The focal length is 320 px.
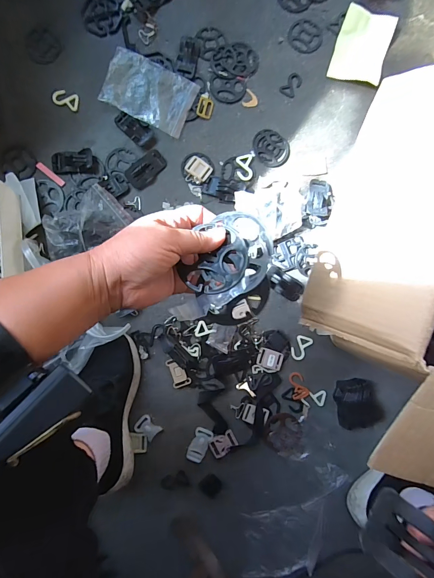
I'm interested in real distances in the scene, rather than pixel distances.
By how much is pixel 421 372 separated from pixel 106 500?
518mm

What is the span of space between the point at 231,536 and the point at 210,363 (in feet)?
0.960

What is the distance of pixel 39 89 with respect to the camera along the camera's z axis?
1.798 feet

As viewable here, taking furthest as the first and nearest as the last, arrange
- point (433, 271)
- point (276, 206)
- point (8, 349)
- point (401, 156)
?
point (276, 206) > point (401, 156) > point (433, 271) > point (8, 349)

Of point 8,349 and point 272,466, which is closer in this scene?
point 8,349

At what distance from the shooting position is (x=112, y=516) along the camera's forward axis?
1.758ft

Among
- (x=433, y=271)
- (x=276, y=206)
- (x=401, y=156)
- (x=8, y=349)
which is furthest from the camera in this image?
(x=276, y=206)

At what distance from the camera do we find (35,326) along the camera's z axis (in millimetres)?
207

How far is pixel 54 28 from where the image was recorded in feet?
1.811

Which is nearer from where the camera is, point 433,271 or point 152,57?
point 433,271

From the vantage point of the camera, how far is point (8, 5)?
54.9 cm

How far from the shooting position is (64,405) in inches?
8.48

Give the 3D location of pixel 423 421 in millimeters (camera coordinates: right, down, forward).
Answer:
(210, 135, 327)

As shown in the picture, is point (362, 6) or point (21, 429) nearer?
point (21, 429)

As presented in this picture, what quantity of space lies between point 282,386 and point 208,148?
1.417ft

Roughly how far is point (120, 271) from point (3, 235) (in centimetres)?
33.9

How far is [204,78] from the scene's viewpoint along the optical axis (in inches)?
22.06

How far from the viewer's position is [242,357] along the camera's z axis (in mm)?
548

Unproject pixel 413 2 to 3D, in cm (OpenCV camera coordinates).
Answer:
(36.0, -52.5, 59.2)

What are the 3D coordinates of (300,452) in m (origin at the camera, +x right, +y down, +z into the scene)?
(0.142, 0.280, 0.551)

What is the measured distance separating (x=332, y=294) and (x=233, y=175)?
0.290 metres

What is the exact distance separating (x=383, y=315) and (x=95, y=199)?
454 mm

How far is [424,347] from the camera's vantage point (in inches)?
12.34
